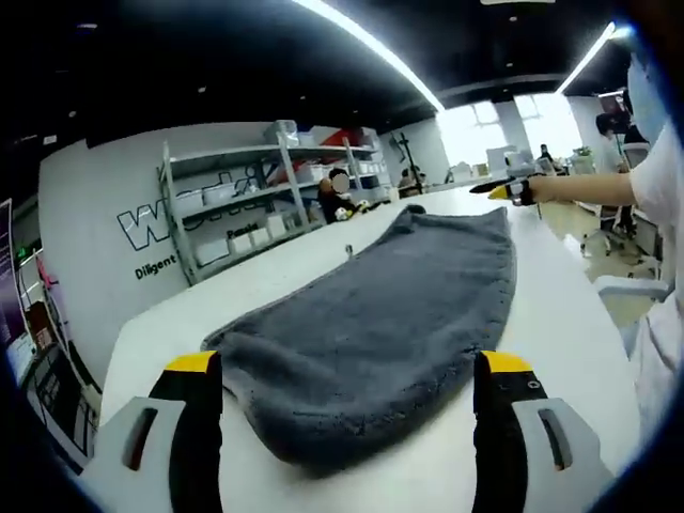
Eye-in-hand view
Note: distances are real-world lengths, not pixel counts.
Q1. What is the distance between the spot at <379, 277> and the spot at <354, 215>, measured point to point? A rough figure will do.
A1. 1.3 m

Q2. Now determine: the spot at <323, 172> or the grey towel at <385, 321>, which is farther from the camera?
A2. the spot at <323, 172>

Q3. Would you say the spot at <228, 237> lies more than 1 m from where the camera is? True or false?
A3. true

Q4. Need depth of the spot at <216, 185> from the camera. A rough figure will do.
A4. 2.4 m

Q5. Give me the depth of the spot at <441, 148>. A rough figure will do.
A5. 5.2 m

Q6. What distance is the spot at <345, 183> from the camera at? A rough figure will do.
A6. 2.5 m

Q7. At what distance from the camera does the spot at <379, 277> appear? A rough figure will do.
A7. 0.3 m

